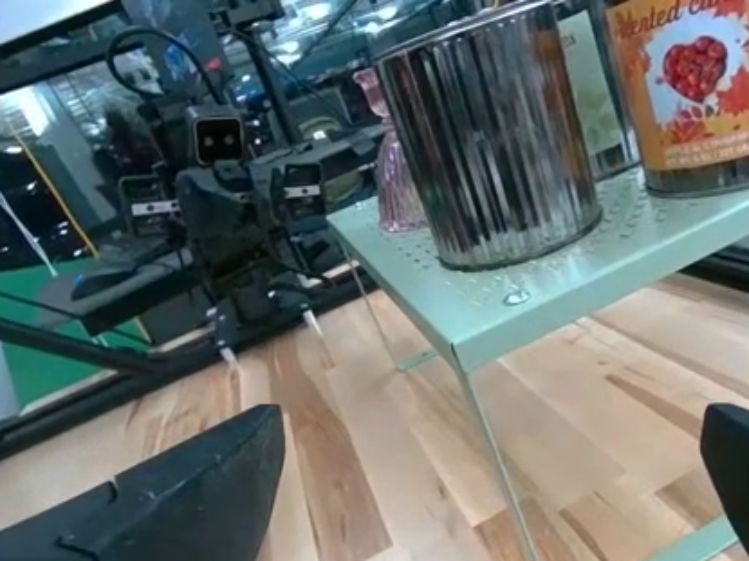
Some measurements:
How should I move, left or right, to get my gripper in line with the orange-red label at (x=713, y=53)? right
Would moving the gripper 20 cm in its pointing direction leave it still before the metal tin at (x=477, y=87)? no
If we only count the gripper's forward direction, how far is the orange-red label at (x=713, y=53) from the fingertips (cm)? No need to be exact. 13 cm
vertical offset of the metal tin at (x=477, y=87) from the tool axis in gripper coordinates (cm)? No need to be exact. up by 6 cm
